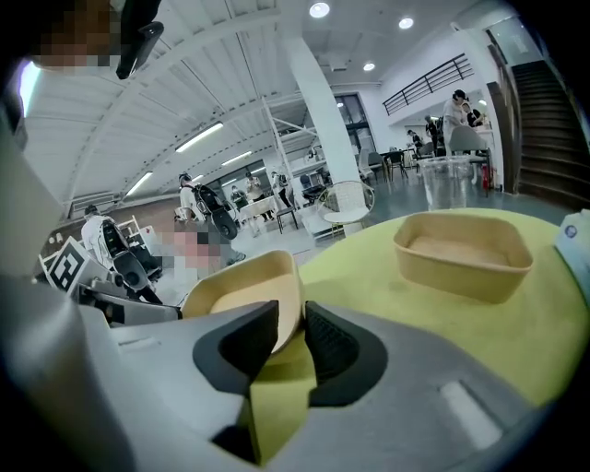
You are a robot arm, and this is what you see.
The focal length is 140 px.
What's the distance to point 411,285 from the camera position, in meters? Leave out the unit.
0.129
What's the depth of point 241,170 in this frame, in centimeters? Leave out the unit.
472.0
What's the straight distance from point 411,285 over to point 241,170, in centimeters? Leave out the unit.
553.9
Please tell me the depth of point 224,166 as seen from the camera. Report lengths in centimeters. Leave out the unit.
467.1
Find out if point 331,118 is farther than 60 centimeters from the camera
Yes
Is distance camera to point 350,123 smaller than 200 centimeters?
No
